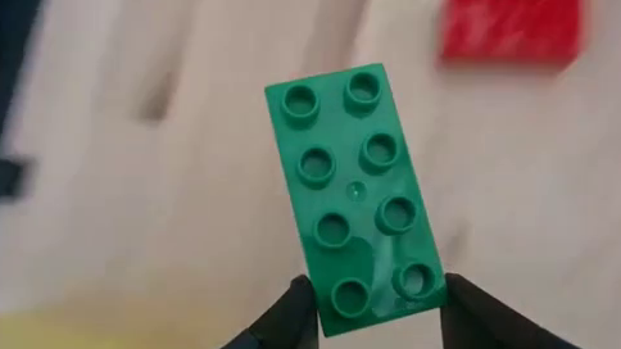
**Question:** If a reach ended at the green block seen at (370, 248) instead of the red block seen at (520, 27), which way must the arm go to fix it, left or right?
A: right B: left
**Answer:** A: right

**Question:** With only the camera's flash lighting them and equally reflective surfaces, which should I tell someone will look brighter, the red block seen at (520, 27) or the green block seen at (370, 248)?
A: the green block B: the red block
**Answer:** A: the green block

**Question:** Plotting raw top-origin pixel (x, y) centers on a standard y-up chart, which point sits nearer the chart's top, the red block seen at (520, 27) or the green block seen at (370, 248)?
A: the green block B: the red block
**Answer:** A: the green block

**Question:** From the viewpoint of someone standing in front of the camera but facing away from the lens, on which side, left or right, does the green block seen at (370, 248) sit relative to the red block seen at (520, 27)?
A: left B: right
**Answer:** A: left

